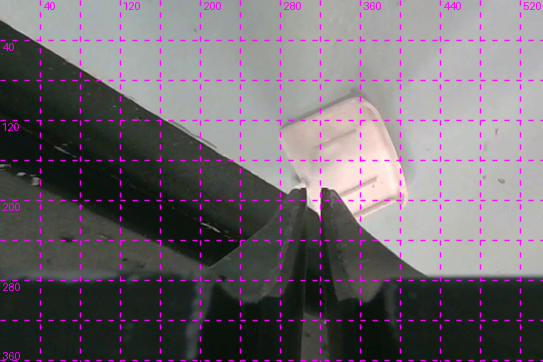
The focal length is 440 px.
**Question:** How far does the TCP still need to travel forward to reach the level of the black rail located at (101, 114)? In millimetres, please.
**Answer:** 27 mm.

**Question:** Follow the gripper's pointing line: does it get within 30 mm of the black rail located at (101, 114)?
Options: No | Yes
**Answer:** No

